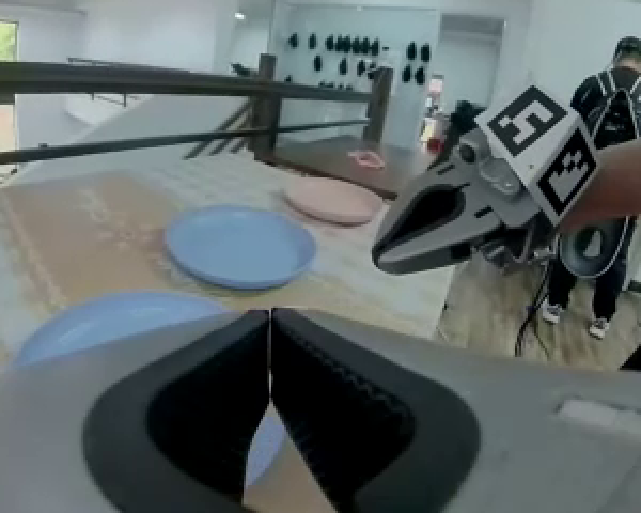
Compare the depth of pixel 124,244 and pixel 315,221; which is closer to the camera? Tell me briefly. I'd say pixel 124,244.
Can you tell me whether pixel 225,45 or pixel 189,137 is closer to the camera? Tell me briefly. Pixel 189,137 is closer to the camera.
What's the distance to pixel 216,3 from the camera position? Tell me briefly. Somewhere near 294.5cm.
